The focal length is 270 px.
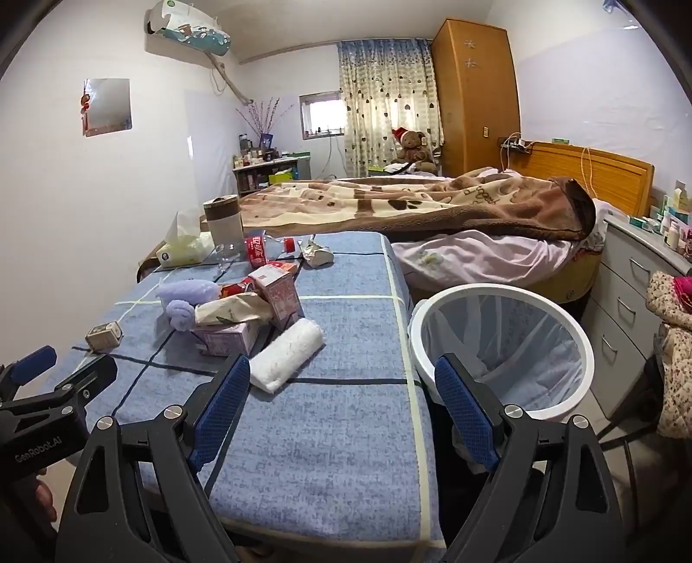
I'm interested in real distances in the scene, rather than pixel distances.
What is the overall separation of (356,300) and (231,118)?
2.80m

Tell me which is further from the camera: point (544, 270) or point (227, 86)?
point (227, 86)

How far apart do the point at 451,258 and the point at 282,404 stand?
59.9 cm

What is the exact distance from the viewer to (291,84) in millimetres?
2264

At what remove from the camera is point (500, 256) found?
2.109 feet

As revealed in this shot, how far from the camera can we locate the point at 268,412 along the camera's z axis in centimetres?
21.8

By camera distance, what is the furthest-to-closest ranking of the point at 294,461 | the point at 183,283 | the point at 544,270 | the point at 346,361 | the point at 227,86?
the point at 227,86 → the point at 544,270 → the point at 183,283 → the point at 346,361 → the point at 294,461

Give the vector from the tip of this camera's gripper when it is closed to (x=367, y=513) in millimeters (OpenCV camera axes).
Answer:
(18, 117, 2)

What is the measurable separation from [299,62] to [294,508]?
3.31 meters

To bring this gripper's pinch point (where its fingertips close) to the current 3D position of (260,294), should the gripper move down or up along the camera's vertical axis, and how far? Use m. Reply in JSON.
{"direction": "up", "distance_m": 0.028}

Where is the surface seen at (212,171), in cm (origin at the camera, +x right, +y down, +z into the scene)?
(-114.6, -104.4, 205.6)

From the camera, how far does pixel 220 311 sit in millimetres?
278

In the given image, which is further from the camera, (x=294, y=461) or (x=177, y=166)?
(x=177, y=166)

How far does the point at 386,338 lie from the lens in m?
0.30

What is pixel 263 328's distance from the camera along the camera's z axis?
33.5 cm

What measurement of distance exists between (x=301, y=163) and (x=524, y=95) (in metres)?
2.22

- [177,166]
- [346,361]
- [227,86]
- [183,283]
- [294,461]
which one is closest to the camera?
[294,461]

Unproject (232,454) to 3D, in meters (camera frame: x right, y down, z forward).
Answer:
(-0.089, 0.139, 0.177)

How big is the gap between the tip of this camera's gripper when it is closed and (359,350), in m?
0.16

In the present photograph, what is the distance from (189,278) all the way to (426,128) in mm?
2693

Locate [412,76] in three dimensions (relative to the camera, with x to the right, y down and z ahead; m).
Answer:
(0.757, -2.167, 2.029)

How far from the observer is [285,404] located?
22.6 centimetres

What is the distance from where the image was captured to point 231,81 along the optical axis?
2.02 metres

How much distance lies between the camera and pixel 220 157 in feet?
7.01

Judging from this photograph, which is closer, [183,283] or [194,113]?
[183,283]

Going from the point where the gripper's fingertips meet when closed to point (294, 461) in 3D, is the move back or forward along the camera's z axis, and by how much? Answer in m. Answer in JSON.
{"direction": "forward", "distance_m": 0.045}

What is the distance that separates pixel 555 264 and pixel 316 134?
8.847ft
